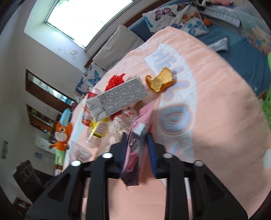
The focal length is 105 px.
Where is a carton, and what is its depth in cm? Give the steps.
Location: (118, 98)
Opposite edges: (89, 112), (143, 85)
Apparent size = sqrt((143 - 89)^2 + (112 - 85)^2) = 60 px
Actual size ≈ 11.0 cm
Depth = focal length * actual size / apparent size = 105 * 11.0 / 60 = 19.2 cm
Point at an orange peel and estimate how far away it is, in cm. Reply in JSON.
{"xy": [160, 80], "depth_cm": 21.1}
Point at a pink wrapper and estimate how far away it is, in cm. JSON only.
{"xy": [135, 140], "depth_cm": 11.8}
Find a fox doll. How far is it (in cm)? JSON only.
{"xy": [61, 135], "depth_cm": 52.9}
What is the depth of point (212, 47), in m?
0.467
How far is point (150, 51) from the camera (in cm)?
34.5
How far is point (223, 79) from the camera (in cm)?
12.5
